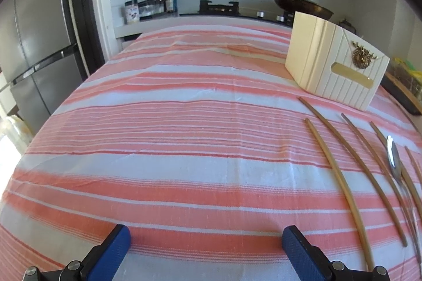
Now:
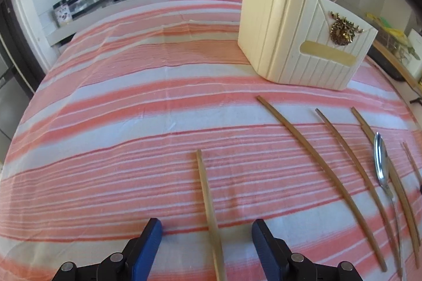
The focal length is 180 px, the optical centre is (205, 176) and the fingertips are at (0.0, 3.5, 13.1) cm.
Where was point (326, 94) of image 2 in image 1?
[350, 109]
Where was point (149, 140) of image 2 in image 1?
[220, 102]
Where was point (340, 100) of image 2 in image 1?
[361, 115]
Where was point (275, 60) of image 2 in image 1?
[313, 76]
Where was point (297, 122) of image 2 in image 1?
[328, 118]
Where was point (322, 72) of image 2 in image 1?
[347, 91]
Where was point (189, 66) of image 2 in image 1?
[250, 71]
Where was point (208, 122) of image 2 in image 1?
[264, 103]
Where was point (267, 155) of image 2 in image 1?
[306, 130]
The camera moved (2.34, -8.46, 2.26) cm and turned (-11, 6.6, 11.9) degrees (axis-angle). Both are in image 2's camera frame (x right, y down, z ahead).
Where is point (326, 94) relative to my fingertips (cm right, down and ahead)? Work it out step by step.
Same point in image 1: (350, 109)
Lens distortion: too large to triangulate
Depth ~ 17.9 cm
Right of the camera ~ 15.9 cm
Down from the camera ~ -10.8 cm
From the fingertips = (right, down, depth) - fingertips = (15.9, -10.8, 17.9) - (0.0, 3.5, 13.1) = (15.9, -14.3, 4.8) cm
Between the fingers? no
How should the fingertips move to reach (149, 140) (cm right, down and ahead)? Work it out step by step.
Same point in image 1: (220, 102)
Lens distortion: small
Corrected for the turn = (220, 102) rotated by (11, -6.6, -11.9) degrees = (179, 58)
Disparity in y = 58 - 140 = -82 px
Pixels from centre = 58 - 176 = -118 px
Depth = (focal length * move down - pixels from centre * move ahead) / disparity = (180 * (-8.46) - (-118) * 2.26) / (-82) = (-1522.8 - (-266.68)) / (-82) = -1256.12 / (-82) = 15.3 cm
Right of the camera ~ -5.0 cm
Down from the camera ~ -3.2 cm
From the fingertips = (right, down, depth) - fingertips = (-5.0, -3.2, 15.3) - (0.0, 3.5, 13.1) = (-5.0, -6.7, 2.2) cm
Between the fingers? no
